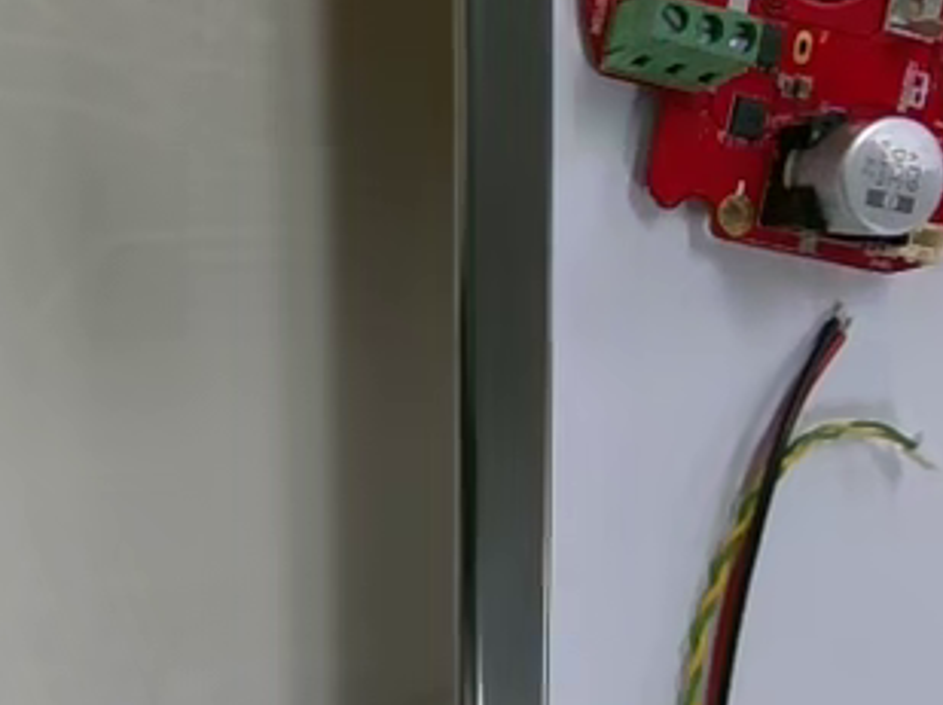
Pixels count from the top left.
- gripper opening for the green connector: 12 millimeters
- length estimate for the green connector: 22 millimeters
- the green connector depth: 161 millimeters
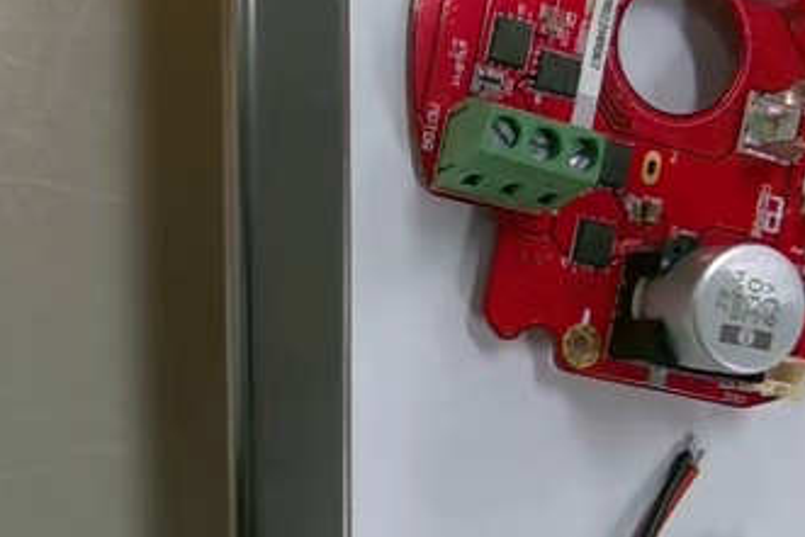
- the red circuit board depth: 139 millimeters
